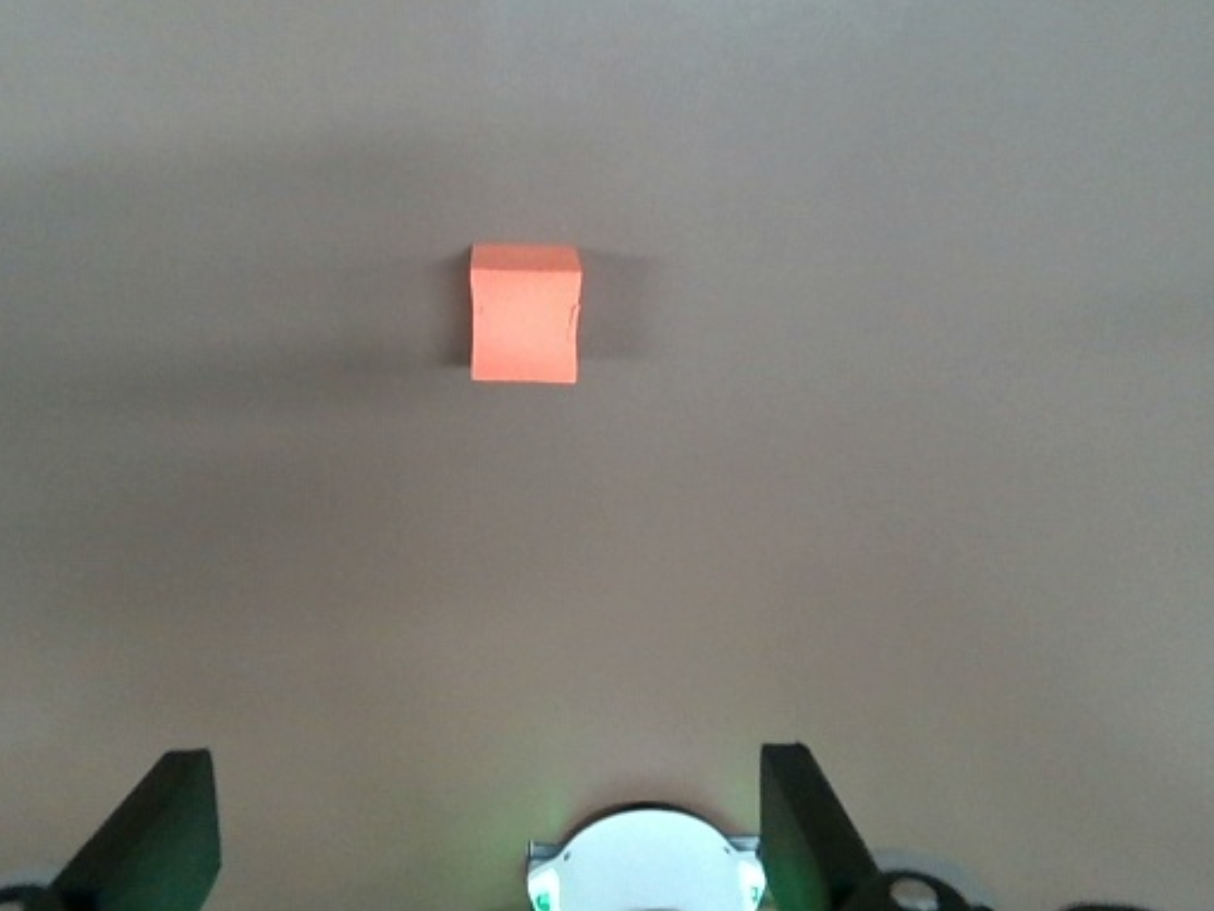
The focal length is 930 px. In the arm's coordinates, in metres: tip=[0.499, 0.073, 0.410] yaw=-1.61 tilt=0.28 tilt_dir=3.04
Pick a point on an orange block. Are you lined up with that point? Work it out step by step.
Orange block: at (526, 288)
Where the gripper would land: (535, 277)
Error right in the image ≈ -0.005 m
Error up in the image ≈ -0.005 m
Image right, in the arm's axes = (cos(yaw), sin(yaw)) = (cos(-1.61), sin(-1.61)) = (-0.039, -0.999)
Image up, in the arm's axes = (-sin(yaw), cos(yaw)) = (0.999, -0.039)
Move = error right * image right + error up * image up = -0.005 * (-0.039, -0.999) + (-0.005) * (0.999, -0.039) = (-0.005, 0.005) m
New position = tip + move = (0.499, 0.073) + (-0.005, 0.005) = (0.494, 0.078) m
Distance to move = sqrt((-0.005)^2 + 0.005^2) = 0.007 m
Lined up (within 0.02 m)? 0.007 < 0.02, so yes
